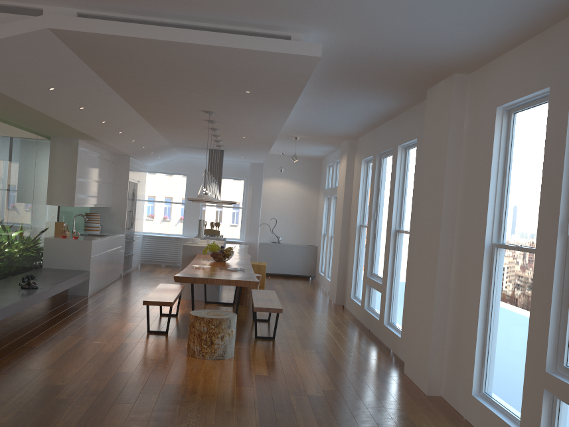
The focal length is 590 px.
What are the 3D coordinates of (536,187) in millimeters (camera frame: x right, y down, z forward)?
(1657, -171, 3838)

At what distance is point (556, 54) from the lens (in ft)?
11.5

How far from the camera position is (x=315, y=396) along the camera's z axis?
4.67 m

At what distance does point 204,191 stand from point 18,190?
2.57m

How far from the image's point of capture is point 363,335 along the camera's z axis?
7257mm

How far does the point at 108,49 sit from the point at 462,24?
8.11 ft

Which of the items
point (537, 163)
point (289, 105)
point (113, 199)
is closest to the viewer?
point (537, 163)

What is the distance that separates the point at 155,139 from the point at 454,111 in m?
6.07

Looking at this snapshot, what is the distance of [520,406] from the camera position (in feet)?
12.2

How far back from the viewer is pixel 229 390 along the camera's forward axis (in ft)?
15.3

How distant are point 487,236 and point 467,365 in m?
1.00

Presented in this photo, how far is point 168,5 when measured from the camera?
12.5ft

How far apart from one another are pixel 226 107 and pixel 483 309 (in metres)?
3.53

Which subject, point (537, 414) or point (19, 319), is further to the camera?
point (19, 319)

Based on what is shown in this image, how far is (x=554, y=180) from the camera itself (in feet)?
11.2

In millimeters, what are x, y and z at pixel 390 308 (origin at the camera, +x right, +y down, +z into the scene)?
(1259, 1125, 6918)

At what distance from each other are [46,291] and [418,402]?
432cm

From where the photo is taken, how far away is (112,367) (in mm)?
5085

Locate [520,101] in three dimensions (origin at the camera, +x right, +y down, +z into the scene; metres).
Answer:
(1.62, -0.76, 4.02)

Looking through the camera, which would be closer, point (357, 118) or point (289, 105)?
point (289, 105)

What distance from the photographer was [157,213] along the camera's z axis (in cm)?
1386

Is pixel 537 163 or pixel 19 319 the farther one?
pixel 19 319

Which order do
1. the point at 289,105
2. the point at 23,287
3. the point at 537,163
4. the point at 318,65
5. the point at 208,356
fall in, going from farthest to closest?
the point at 23,287, the point at 289,105, the point at 208,356, the point at 318,65, the point at 537,163
